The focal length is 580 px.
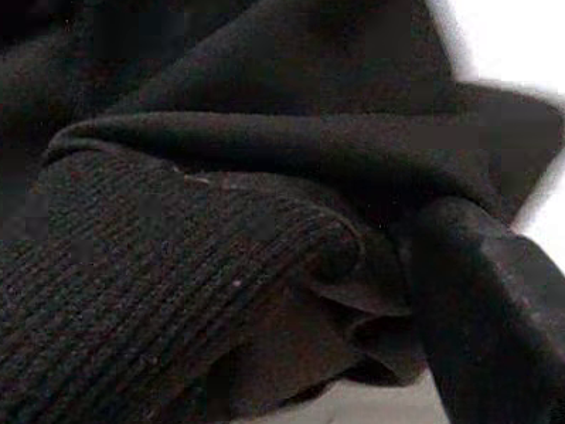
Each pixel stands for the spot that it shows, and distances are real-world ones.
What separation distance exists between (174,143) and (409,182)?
1.49 inches

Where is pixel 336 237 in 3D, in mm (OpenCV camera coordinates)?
(7, 3, 77)

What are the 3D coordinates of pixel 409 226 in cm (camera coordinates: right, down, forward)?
(2.0, 0.2, 9.3)

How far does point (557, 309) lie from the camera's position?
6.6cm

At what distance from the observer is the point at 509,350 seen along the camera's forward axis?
0.067 metres

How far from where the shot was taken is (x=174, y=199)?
7.0cm

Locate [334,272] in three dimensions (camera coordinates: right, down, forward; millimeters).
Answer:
(7, 8, 79)

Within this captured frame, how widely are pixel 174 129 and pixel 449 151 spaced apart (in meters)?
0.047

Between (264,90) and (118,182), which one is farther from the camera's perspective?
(264,90)

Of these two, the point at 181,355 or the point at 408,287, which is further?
the point at 408,287

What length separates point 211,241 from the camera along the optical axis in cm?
6.5

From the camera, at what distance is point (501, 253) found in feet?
0.243

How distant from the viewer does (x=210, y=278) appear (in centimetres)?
6.2

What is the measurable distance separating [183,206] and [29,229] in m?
0.019

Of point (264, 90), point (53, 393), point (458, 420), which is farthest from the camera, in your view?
point (264, 90)

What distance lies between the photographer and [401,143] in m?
0.094

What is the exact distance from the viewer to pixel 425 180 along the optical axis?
9.4 centimetres

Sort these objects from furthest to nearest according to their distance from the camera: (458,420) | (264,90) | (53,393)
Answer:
(264,90) > (458,420) > (53,393)

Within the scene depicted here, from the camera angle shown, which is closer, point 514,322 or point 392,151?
point 514,322

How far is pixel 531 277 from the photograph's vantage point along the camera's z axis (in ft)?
0.231

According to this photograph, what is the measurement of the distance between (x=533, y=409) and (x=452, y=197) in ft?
0.121

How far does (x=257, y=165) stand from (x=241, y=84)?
0.83 inches

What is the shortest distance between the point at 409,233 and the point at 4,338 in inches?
2.41
